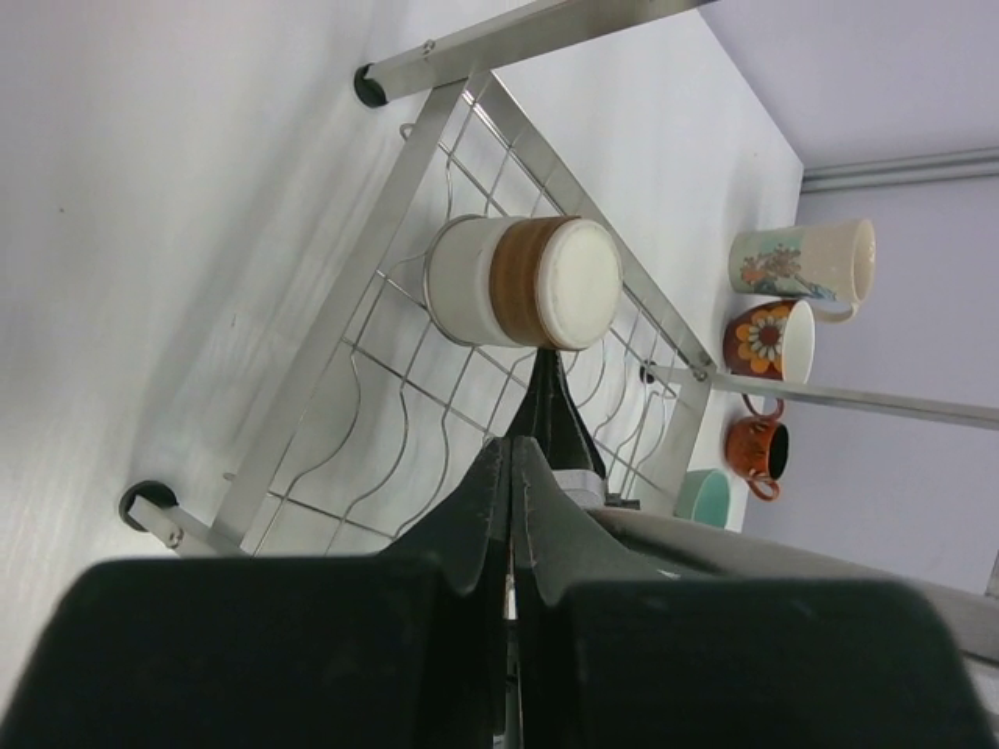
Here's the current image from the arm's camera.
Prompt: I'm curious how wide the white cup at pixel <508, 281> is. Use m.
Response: 0.065 m

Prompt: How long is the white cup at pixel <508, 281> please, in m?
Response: 0.107 m

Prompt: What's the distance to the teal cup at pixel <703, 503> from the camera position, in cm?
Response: 63.4 cm

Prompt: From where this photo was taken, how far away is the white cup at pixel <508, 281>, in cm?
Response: 30.0 cm

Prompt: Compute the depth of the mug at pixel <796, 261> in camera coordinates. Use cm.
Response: 67.2 cm

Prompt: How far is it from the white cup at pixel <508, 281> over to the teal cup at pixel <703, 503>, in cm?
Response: 43.1 cm

